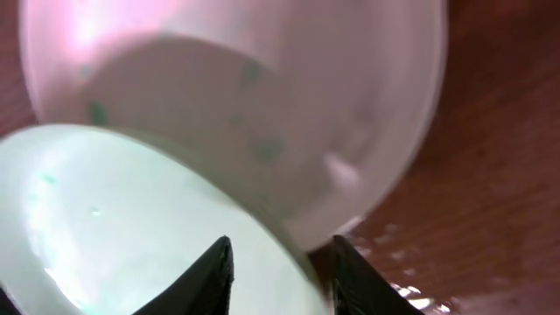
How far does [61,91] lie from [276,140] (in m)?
0.121

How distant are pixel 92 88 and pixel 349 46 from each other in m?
0.133

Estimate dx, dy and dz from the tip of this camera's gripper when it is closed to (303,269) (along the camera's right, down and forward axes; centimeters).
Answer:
(1.3, 2.1, 4.5)

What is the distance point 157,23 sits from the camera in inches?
5.32

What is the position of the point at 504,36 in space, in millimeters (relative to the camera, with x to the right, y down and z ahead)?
(88, -46, 109)

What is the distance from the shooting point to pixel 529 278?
12.2 cm

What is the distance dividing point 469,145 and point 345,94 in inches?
2.20

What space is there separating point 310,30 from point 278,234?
95 millimetres

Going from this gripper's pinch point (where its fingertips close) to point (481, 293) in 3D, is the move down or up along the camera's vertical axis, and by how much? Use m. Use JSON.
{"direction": "down", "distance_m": 0.028}

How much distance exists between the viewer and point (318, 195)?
0.441 ft

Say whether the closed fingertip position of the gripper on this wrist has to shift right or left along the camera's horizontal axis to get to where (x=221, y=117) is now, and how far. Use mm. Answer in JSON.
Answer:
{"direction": "left", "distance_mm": 27}

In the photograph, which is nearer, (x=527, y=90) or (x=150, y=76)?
(x=527, y=90)

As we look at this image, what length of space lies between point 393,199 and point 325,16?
0.084 meters

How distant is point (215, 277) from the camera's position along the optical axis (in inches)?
2.86

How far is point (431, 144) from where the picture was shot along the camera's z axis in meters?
0.120

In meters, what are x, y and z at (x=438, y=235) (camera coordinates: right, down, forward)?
(0.073, 0.036, 0.127)

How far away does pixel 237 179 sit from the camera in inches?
5.59

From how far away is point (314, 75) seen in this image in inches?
4.84

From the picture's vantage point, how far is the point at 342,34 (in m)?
0.116

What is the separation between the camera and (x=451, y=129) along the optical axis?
0.118 m

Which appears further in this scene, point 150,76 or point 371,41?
point 150,76

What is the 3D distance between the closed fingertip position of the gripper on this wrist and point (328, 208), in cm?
4.7

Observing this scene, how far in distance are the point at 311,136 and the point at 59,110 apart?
13.8cm

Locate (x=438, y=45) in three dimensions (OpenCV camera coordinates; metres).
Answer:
(0.063, -0.043, 0.110)
